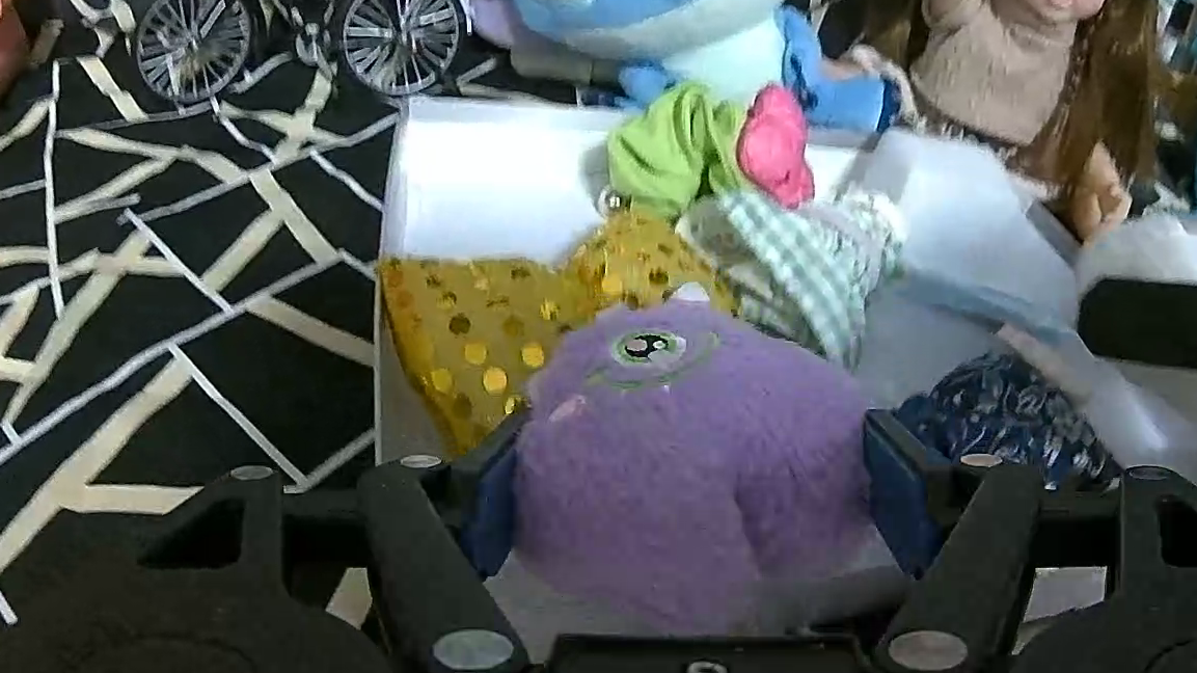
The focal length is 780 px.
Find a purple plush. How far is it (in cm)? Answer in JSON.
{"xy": [689, 453], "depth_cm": 12.1}
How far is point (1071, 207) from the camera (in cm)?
43.1
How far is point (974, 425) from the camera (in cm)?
23.0
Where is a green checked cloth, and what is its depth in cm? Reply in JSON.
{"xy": [805, 270], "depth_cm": 24.7}
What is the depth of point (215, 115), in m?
0.321
